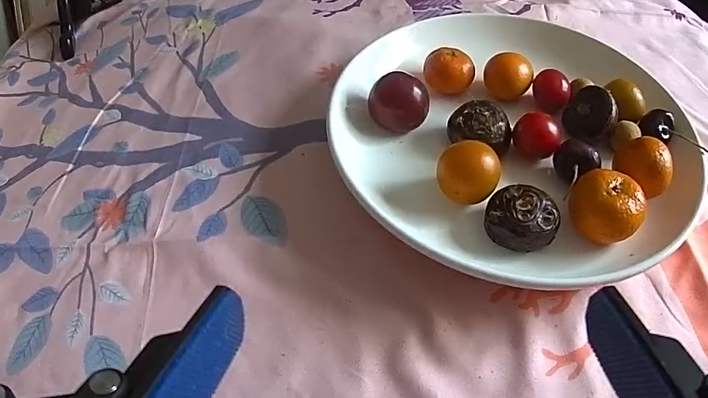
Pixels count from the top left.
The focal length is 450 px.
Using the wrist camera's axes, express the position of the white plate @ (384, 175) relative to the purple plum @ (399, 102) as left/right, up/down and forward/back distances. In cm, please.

left 0.8 cm, down 4.6 cm and back 1.3 cm

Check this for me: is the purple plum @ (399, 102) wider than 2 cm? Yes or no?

yes

